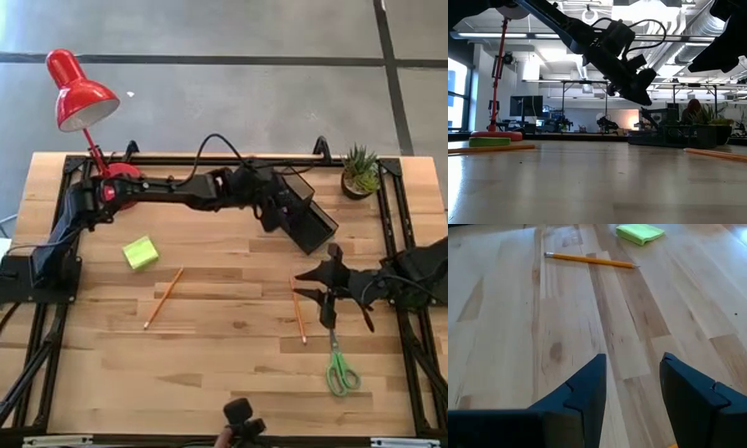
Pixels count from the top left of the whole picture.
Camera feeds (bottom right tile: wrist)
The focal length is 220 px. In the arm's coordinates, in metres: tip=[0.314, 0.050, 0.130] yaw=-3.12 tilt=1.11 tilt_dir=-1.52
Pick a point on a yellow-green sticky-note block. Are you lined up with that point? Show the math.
Yellow-green sticky-note block: at (641, 232)
Where the gripper would land if lowered vertically: (636, 446)
Gap right in the picture ≈ 0.035 m
Gap up in the picture ≈ 0.394 m
Picture right, in the arm's axes = (cos(yaw), sin(yaw)) = (cos(-3.12), sin(-3.12)) = (-1.000, -0.022)
Picture up, in the arm's axes = (-sin(yaw), cos(yaw)) = (0.022, -1.000)
Move = gap right × picture right + gap up × picture up = 0.035 × (-1.000, -0.022) + 0.394 × (0.022, -1.000) = (-0.026, -0.395) m
Goal = tip + move = (0.314, 0.050) + (-0.026, -0.395) = (0.288, -0.345) m
Length of the move = √((-0.026)² + (-0.395)²) = 0.396 m
Lined up (within 0.02 m)? 0.396 ≥ 0.02, so no
